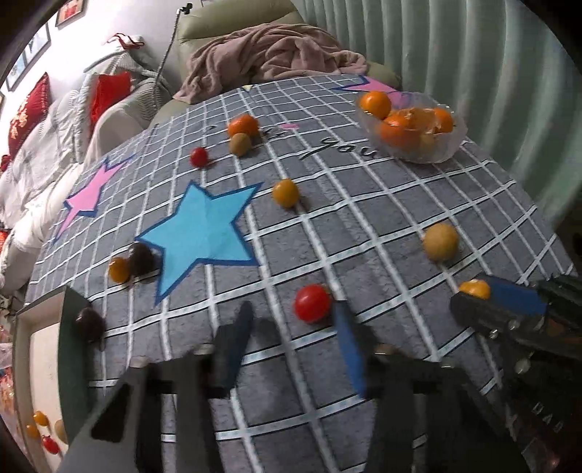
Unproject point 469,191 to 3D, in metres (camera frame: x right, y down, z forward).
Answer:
(0.175, -0.057, 0.167)

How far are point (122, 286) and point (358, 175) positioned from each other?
235 millimetres

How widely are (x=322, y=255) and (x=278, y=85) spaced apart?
0.409 m

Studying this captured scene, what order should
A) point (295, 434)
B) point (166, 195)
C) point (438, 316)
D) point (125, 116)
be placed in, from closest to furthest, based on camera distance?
1. point (295, 434)
2. point (438, 316)
3. point (166, 195)
4. point (125, 116)

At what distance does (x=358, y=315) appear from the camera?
0.402 ft

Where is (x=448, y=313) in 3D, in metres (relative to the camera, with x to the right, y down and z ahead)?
(0.098, 0.041, 0.113)

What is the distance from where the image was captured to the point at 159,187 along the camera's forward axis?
224mm

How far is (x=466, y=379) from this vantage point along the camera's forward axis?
2.08 inches

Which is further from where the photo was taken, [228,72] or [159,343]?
[228,72]

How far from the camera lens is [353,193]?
0.578 ft

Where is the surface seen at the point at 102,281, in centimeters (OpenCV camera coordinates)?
(-18.8, 3.2, 15.9)

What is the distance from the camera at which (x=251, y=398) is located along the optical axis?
103mm

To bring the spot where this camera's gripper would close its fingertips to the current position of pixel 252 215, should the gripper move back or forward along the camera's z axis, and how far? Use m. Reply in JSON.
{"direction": "forward", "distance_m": 0.046}

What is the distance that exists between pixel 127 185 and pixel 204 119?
0.175 metres

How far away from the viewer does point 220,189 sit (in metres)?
0.202

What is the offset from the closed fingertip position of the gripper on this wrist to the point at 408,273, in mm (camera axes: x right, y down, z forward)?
(75, -19, 2)

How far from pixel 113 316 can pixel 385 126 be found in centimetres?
29.3

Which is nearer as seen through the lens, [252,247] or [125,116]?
[252,247]

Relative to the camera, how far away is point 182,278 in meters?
0.151

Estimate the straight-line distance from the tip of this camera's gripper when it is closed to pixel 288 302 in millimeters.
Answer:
5

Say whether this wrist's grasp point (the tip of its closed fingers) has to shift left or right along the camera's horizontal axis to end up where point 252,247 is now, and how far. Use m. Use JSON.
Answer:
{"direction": "left", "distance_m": 0.029}

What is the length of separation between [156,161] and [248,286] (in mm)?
261

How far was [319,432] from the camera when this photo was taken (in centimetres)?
8.8

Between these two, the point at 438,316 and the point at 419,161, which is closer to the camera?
the point at 438,316

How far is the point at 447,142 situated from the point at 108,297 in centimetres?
34.2

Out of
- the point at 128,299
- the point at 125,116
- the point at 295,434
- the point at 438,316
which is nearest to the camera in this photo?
the point at 295,434

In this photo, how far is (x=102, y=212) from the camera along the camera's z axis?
8.88 inches
